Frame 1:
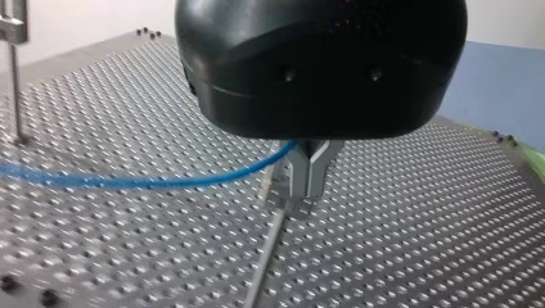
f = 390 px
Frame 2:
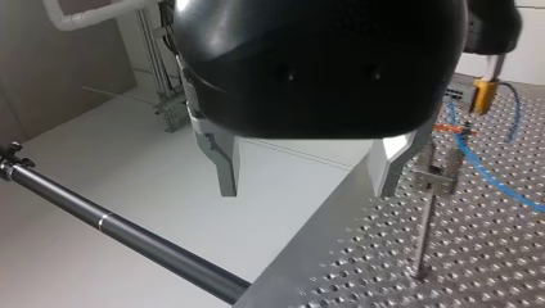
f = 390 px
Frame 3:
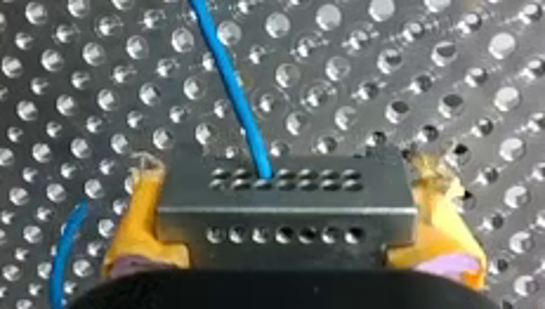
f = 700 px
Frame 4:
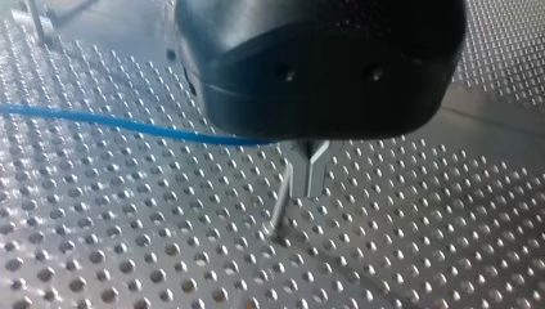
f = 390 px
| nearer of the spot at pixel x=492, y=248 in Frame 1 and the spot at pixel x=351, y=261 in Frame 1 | The spot at pixel x=351, y=261 in Frame 1 |
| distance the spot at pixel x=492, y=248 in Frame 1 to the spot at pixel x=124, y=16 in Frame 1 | 130.1 cm |
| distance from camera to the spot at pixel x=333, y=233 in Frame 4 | 28.4 cm |
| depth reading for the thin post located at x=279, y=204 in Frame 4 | 25.6 cm |
